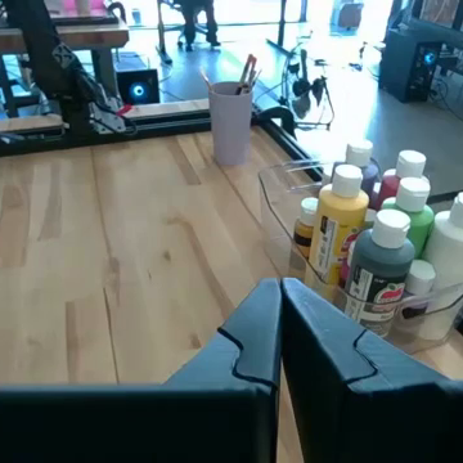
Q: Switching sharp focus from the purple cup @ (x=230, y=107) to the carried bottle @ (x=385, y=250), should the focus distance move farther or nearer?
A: nearer
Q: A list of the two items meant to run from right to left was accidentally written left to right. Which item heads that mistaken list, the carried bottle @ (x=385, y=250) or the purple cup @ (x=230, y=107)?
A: the purple cup
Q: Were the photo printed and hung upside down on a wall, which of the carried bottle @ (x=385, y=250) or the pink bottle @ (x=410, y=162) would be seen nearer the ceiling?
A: the carried bottle
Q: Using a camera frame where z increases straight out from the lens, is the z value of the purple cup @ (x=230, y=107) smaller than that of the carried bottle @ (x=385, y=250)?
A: no
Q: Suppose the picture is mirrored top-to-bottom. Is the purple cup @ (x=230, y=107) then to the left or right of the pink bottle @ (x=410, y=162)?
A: left
